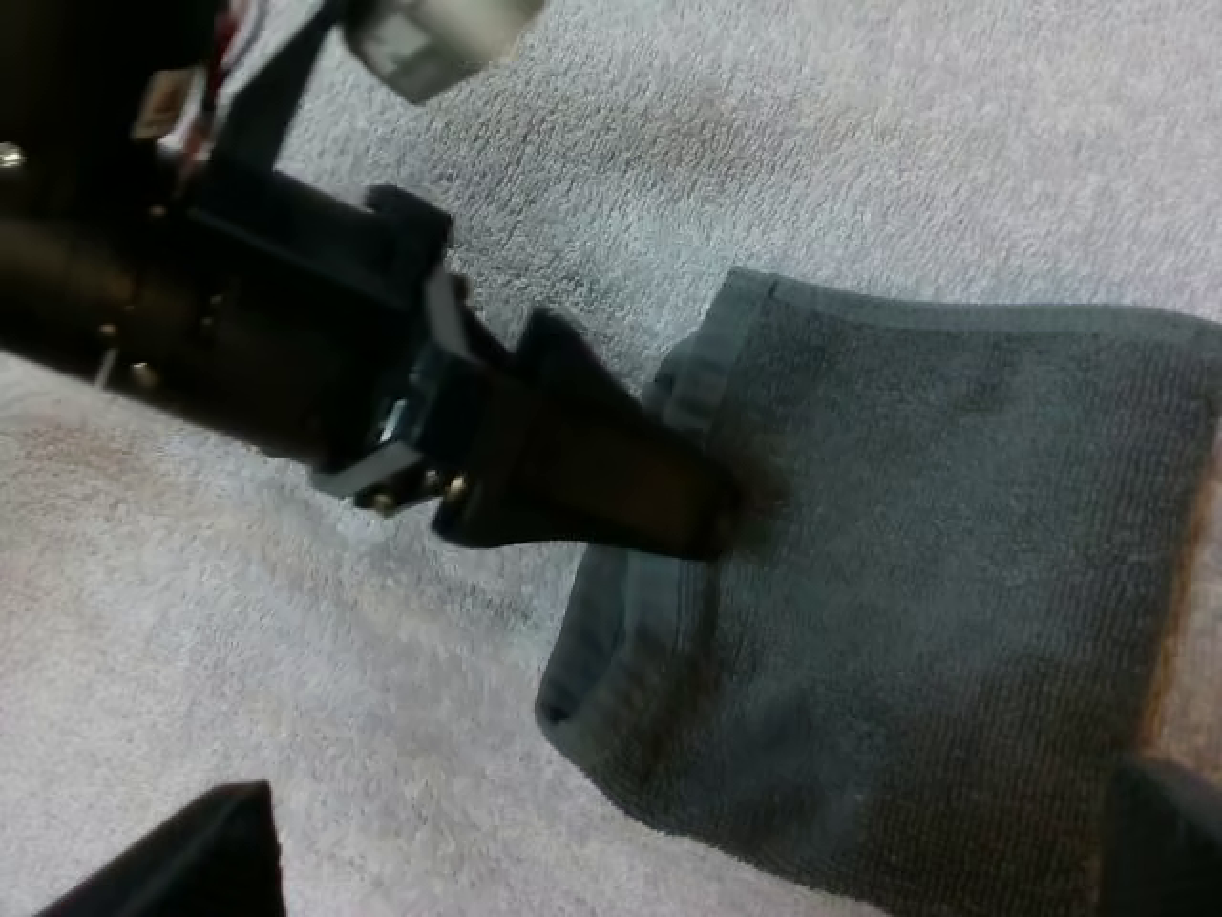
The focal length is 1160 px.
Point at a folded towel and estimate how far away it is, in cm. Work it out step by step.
Position in the image: (955, 575)
Endpoints: (793, 879), (967, 307)
Apparent span = √((967 − 793)² + (879 − 307)²) = 598 px
Physical span ≈ 15.8 cm
Depth = focal length × physical span / apparent span = 1160 × 15.8 / 598 = 30.6 cm
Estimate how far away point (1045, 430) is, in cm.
29.7
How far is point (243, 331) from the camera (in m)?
0.215
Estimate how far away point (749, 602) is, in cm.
31.8
